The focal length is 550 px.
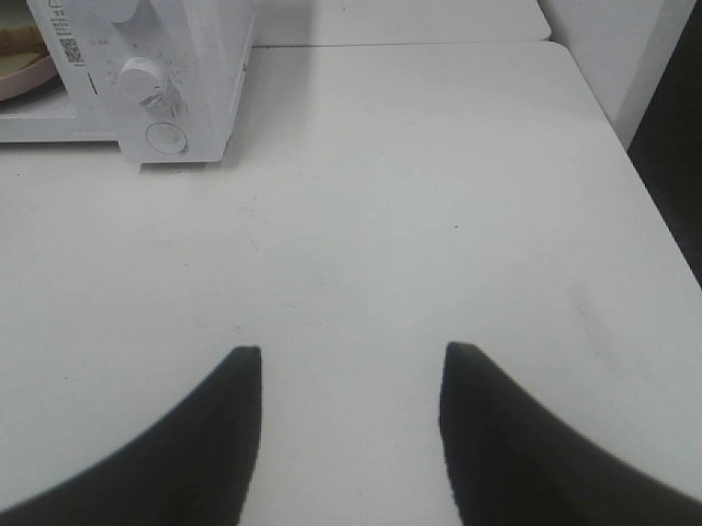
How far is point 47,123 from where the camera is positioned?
50.1 centimetres

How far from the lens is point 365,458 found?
1.166 ft

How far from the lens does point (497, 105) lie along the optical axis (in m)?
0.62

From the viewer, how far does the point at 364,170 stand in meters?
0.55

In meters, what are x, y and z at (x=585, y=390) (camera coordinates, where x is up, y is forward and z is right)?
(-0.103, 0.385, 0.163)

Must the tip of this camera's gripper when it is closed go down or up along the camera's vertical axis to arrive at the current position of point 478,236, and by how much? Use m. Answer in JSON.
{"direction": "up", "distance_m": 0.038}

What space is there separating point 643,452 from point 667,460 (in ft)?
0.05

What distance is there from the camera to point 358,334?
41.7cm

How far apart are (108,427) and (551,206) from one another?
40.5cm

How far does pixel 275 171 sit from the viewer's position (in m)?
0.55

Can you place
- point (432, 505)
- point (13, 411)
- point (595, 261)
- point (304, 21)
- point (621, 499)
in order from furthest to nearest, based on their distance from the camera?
point (304, 21) > point (595, 261) > point (13, 411) > point (432, 505) > point (621, 499)

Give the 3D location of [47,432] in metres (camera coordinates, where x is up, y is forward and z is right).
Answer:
(-0.126, 0.371, -0.203)

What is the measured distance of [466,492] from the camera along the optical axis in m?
0.10

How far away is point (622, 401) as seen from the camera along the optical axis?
379 mm

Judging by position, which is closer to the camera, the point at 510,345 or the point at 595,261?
the point at 510,345

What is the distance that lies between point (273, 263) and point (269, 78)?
292 millimetres

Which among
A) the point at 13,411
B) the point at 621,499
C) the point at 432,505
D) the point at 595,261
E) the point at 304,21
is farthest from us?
the point at 304,21

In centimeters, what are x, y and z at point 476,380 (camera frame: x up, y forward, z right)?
(-2.5, 9.9, 2.2)

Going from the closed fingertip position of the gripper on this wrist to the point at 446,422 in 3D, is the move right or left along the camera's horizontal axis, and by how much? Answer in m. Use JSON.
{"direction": "right", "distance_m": 0.020}

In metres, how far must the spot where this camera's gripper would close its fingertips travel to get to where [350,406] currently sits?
0.27

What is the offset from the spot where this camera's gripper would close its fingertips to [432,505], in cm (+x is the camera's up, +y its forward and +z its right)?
(-12.8, 21.6, 4.9)

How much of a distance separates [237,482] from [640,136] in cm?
61.8

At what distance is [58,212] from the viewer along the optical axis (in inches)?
20.09

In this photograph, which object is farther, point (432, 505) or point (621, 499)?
point (432, 505)

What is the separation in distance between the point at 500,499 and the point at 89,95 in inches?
19.20

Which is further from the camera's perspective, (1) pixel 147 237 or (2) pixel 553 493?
(1) pixel 147 237

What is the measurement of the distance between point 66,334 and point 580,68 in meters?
0.62
